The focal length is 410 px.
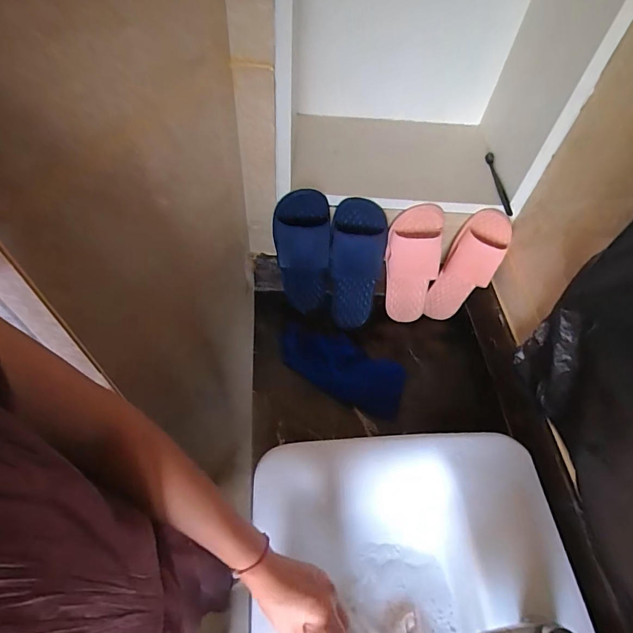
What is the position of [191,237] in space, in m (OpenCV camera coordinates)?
(-0.205, -0.129, 0.676)

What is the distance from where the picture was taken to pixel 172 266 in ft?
2.222

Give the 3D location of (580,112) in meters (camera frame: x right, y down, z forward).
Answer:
(0.384, -0.297, 0.598)

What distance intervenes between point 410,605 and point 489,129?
33.53 inches

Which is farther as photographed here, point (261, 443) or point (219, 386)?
point (219, 386)

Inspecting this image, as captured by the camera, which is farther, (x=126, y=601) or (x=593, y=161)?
(x=593, y=161)

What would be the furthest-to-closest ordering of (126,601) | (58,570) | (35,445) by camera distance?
(126,601)
(35,445)
(58,570)

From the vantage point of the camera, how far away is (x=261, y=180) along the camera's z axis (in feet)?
2.353

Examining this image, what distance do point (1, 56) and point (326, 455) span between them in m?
0.590

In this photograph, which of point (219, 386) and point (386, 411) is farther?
point (219, 386)

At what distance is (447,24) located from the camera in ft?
2.283

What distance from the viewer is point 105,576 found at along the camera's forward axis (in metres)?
0.266

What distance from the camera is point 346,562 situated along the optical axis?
64.6 cm

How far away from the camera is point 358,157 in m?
0.874

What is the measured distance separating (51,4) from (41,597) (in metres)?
0.436

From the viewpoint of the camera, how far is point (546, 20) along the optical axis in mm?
691

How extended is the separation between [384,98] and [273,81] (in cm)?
64.4

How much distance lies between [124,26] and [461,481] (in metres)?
0.731

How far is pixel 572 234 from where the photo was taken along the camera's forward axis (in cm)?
67.3

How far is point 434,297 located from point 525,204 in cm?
25.1

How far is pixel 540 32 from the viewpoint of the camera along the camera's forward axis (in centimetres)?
72.2

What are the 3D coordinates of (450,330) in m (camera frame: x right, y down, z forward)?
(0.292, 0.030, 0.897)

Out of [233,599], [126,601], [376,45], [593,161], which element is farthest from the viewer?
[233,599]
